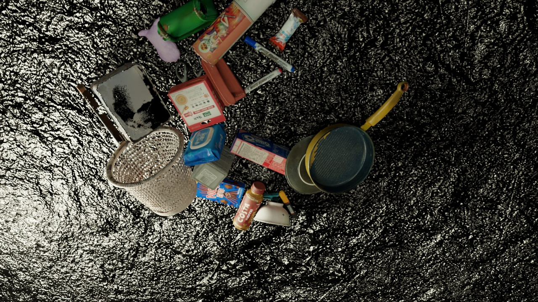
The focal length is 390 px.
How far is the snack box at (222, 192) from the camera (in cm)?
120.3
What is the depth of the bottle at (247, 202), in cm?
120.8
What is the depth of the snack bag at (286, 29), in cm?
92.8
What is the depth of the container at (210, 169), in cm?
110.2
